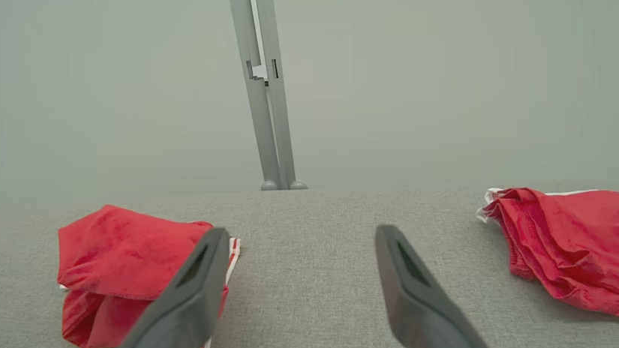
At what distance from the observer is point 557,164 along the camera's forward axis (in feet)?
2.485

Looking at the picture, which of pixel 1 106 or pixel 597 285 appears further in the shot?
pixel 1 106

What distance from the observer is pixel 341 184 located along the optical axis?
0.830 metres

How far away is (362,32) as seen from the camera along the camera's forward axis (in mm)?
696

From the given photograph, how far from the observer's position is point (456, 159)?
2.547 feet

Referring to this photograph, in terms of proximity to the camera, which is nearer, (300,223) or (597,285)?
(597,285)

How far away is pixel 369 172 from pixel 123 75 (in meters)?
0.570

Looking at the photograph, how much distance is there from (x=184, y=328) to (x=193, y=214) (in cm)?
42.7

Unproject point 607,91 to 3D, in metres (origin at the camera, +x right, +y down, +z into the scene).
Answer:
(0.537, -0.147, 0.694)

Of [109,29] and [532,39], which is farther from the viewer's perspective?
[109,29]

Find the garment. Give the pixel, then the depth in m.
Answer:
(124, 270), 0.246 m

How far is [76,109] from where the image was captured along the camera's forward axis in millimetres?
833

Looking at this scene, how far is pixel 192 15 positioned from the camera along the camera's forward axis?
0.726 metres

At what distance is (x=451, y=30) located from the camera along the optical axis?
679mm

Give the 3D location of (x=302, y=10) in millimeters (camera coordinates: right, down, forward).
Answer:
(-12, -294, 692)

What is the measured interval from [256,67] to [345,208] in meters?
0.418

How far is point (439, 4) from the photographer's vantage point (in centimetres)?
66.5

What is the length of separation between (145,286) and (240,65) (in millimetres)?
591
